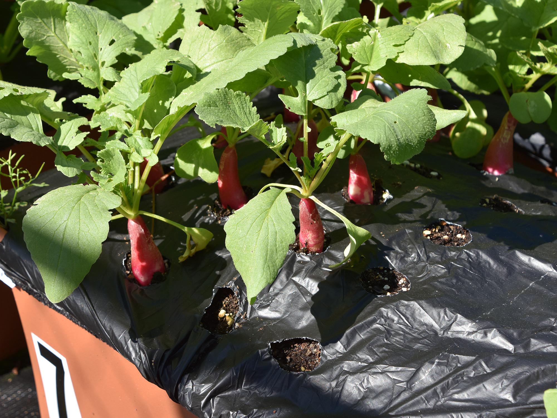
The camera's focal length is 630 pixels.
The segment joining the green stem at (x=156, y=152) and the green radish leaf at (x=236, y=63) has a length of 10.0cm.
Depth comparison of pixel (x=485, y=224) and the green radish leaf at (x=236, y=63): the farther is pixel (x=485, y=224).
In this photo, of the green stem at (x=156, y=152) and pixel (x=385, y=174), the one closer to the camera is the green stem at (x=156, y=152).
